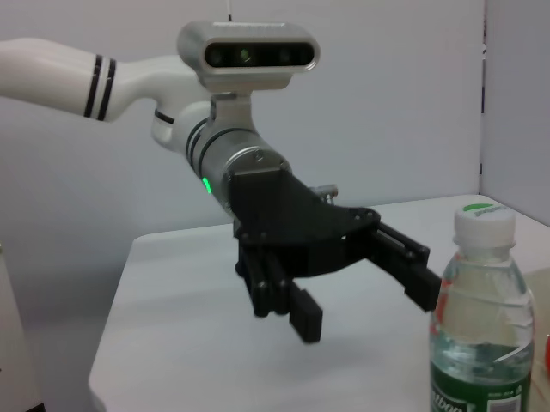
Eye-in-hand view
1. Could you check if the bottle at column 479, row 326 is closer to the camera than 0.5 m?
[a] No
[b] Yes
b
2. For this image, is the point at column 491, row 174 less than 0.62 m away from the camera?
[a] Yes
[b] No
b
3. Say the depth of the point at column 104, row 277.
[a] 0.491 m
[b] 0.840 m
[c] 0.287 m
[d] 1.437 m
b
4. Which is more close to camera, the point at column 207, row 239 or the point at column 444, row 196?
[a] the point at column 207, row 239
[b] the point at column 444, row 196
a
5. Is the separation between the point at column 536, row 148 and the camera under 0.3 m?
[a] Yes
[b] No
b
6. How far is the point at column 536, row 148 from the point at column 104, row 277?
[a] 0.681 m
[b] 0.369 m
a
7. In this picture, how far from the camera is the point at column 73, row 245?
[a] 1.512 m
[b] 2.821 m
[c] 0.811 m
c
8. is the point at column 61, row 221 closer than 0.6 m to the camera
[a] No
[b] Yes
a
